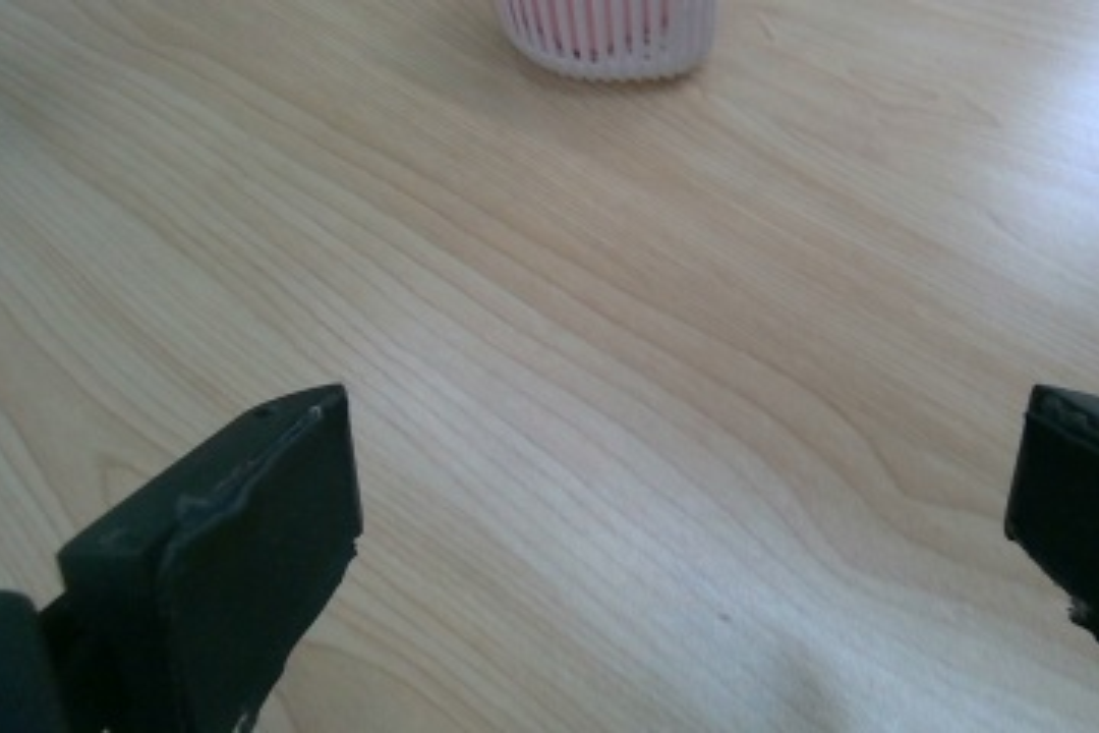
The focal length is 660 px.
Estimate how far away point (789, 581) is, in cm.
15.6
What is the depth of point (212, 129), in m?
0.260
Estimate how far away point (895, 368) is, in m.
0.188
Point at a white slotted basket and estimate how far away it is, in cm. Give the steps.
Location: (596, 38)
Edge pixels: (511, 39), (712, 39)
Size in the image = 712 - 511 = 201 px
Actual size ≈ 8.0 cm
Distance from the camera = focal length × actual size / size in the image = 660 × 8.0 / 201 = 26.3 cm
